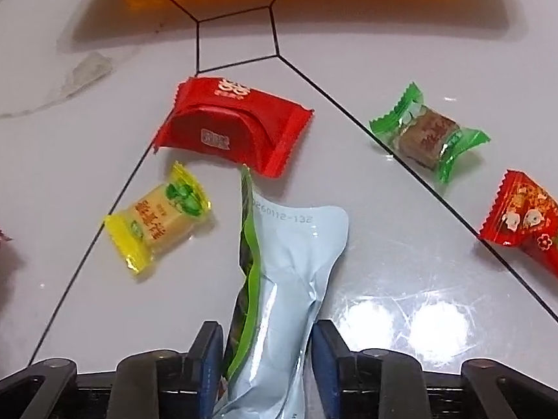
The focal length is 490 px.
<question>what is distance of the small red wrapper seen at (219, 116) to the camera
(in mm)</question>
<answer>That's 202 mm.</answer>
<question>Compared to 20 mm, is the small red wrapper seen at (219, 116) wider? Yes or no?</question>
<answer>yes</answer>
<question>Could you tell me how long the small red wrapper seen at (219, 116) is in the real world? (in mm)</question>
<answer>Around 57 mm, longest side.</answer>
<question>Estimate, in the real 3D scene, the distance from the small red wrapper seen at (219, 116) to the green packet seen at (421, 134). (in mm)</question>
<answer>85 mm or so.</answer>
